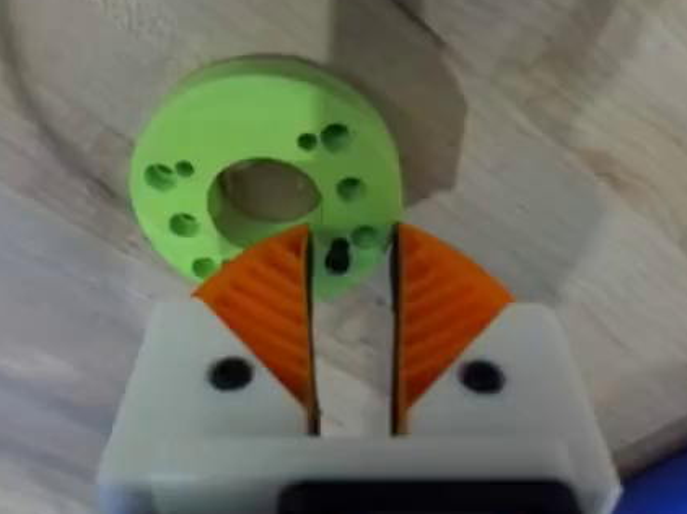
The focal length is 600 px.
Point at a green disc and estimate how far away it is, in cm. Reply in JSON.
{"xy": [256, 109], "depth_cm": 17.2}
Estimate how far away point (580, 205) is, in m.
0.21
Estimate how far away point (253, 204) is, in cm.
21.3
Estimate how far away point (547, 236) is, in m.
0.22
